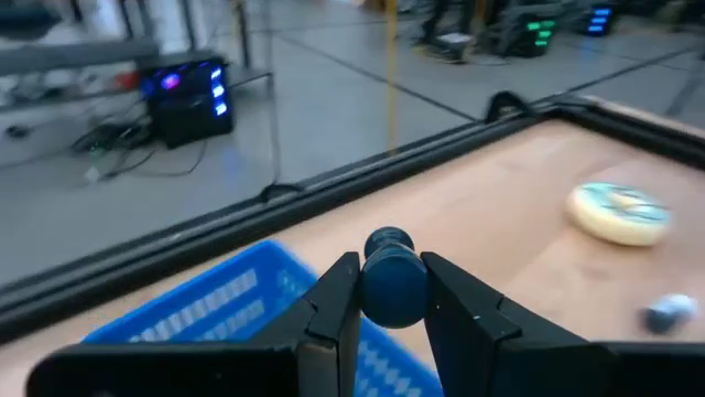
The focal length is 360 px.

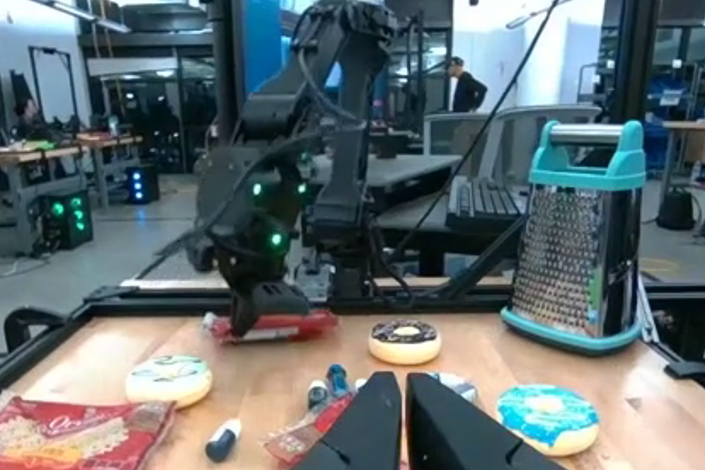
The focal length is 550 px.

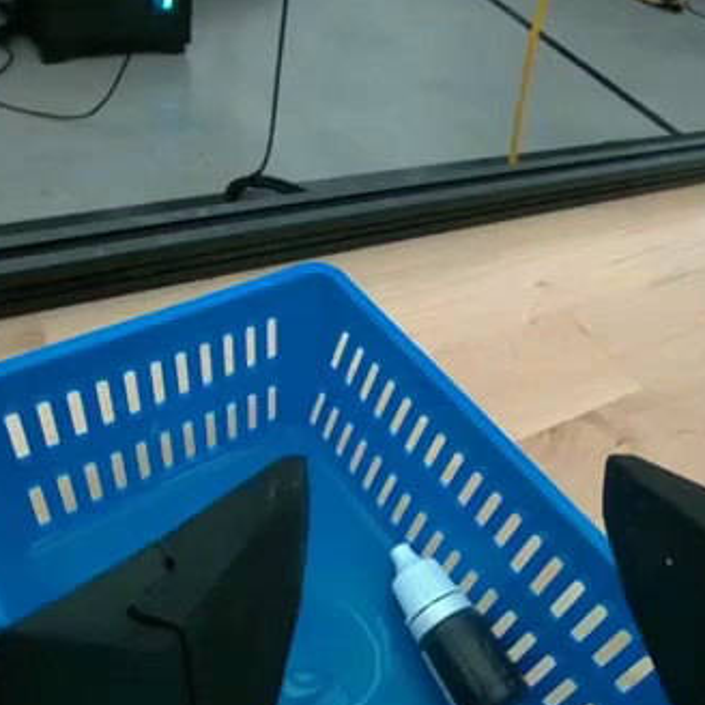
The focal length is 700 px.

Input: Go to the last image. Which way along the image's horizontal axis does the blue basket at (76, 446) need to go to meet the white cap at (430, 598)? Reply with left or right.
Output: Right.
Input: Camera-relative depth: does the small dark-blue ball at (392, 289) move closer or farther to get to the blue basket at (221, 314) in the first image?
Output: Farther.
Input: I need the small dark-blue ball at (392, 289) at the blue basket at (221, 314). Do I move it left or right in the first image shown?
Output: Left.
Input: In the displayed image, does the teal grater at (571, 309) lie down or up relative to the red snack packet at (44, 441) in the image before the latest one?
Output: Up.
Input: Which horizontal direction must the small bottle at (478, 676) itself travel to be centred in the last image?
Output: Left.
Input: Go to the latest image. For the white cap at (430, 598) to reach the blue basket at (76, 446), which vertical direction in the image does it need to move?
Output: Up.
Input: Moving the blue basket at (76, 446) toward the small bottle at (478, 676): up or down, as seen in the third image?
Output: Down.
